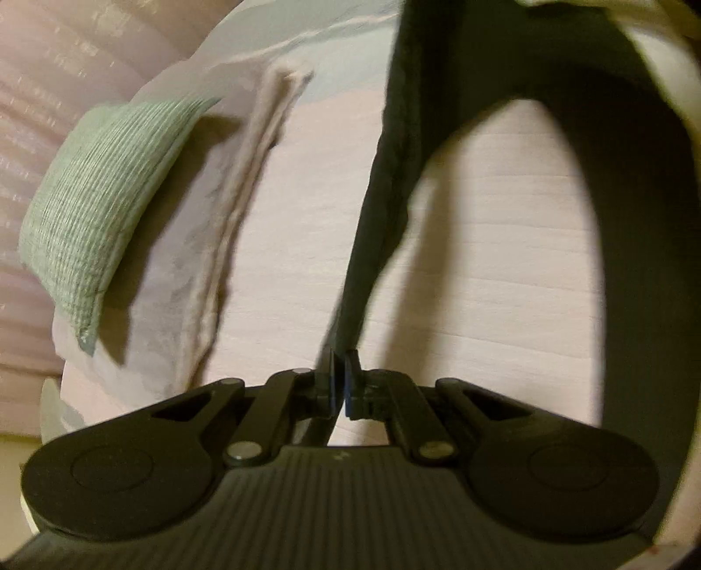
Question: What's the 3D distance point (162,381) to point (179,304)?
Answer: 12.5 cm.

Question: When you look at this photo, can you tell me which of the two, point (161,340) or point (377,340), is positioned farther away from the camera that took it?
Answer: Point (161,340).

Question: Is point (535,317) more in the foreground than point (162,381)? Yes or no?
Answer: Yes.

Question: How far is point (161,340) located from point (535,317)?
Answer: 50.5 cm.

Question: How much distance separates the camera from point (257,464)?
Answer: 6.0 cm.

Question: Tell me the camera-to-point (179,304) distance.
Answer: 46.2 cm.

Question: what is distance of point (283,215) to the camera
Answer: 49.6 cm.

